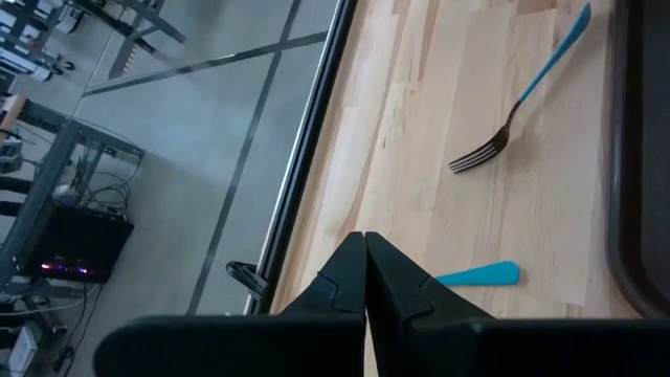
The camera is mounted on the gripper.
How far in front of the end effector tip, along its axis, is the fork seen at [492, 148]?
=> 9.2 in
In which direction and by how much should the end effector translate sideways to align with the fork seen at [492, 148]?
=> 5.6 in right
